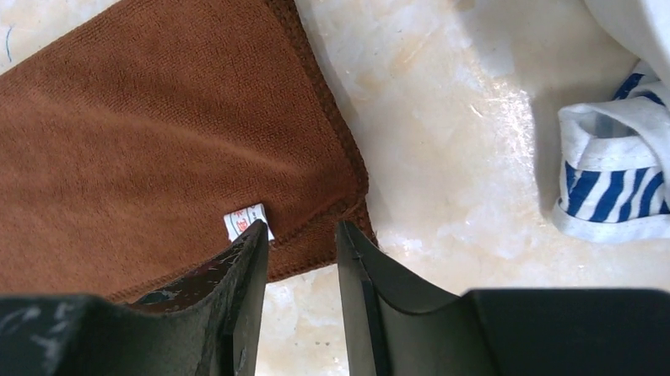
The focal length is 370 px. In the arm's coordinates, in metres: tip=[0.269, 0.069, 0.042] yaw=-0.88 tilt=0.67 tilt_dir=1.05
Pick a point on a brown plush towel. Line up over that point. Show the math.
Brown plush towel: at (163, 123)
Spot straight below the gripper: (317, 209)
Offset right in the picture ~ -0.075 m
Offset up in the picture ~ 0.038 m
Picture right, in the arm's axes = (cos(yaw), sin(yaw)) = (cos(-0.88), sin(-0.88)) = (0.637, -0.771)
Picture up, in the arm's axes = (-sin(yaw), cos(yaw)) = (0.771, 0.637)
Move = offset right * picture right + offset up * picture up = -0.075 * (0.637, -0.771) + 0.038 * (0.771, 0.637) = (-0.018, 0.082) m
Target = tip + move = (0.269, 0.069) + (-0.018, 0.082) = (0.251, 0.151) m
Length of the move = sqrt((-0.018)**2 + 0.082**2) = 0.084 m
Lined up before moving (within 0.02 m)? 0.084 >= 0.02, so no
